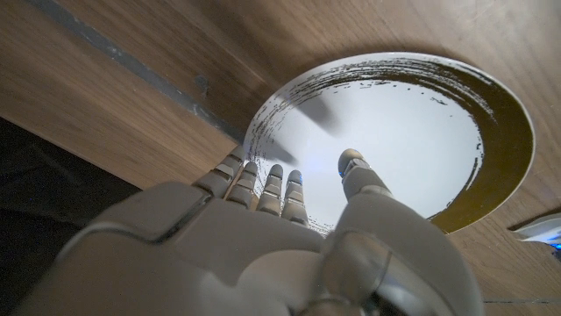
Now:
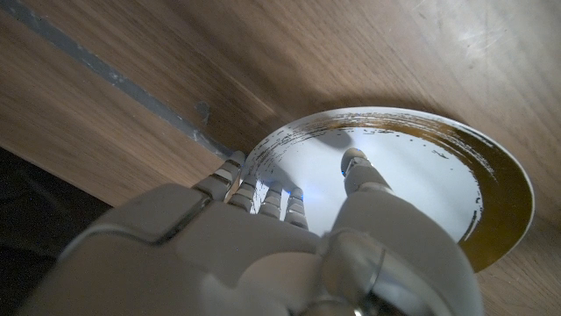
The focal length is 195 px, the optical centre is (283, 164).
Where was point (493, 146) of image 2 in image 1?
[491, 83]
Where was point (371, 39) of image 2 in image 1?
out of view
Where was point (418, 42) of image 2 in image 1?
out of view
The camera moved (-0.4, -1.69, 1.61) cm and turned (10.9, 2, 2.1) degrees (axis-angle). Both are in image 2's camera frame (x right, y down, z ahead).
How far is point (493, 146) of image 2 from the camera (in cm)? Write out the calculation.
Same point in image 1: (491, 83)
Lens distortion: small, but non-square pixels can throw off triangulation
Estimated depth: about 12.9 cm
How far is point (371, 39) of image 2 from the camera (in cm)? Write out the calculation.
Same point in image 1: out of view, so can't triangulate
Estimated depth: about 11.1 cm
